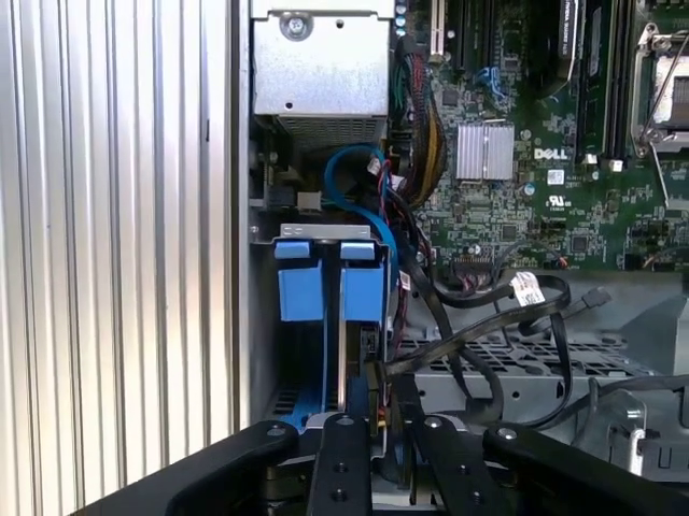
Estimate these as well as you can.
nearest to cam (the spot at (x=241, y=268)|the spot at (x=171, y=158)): The spot at (x=241, y=268).
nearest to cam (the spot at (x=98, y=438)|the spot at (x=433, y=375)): The spot at (x=433, y=375).
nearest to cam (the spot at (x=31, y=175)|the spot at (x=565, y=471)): The spot at (x=565, y=471).
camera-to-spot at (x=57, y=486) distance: 39.1 cm.
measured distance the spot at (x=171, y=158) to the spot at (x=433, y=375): 27.8 cm.
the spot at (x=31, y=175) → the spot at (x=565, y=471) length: 44.3 cm.
